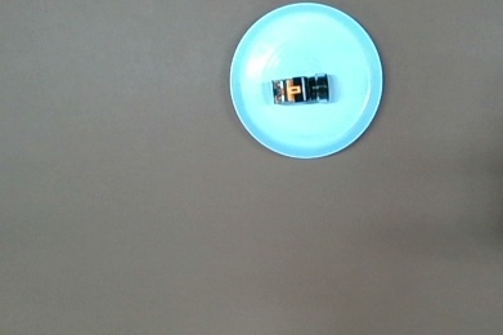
the light-blue plate width across: 184 mm
the light-blue plate distance to camera: 607 mm
